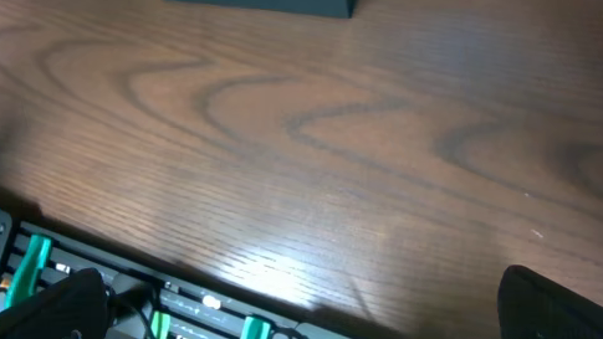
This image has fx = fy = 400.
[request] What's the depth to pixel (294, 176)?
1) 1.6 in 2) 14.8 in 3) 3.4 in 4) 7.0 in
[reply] 2
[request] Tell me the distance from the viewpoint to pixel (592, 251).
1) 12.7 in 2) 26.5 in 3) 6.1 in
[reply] 1
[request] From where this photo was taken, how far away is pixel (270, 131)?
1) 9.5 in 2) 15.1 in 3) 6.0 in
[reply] 2
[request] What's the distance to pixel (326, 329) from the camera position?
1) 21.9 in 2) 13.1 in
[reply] 2
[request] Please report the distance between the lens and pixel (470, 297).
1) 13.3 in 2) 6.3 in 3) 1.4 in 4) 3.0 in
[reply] 1
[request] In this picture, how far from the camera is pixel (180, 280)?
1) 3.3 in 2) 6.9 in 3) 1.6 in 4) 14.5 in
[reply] 4
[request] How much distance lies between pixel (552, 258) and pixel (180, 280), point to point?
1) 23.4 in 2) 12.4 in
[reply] 2
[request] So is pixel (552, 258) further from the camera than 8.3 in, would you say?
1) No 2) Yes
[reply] 2
